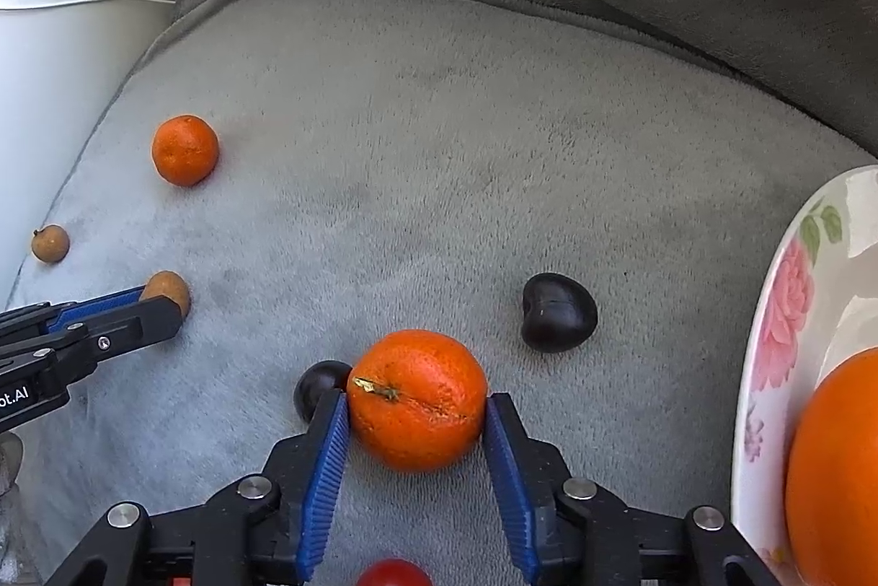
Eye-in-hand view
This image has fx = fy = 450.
* **required jaw opening for the orange @ (418, 390):** 3.8 cm
* **the orange @ (418, 390) z-depth:** 11.2 cm
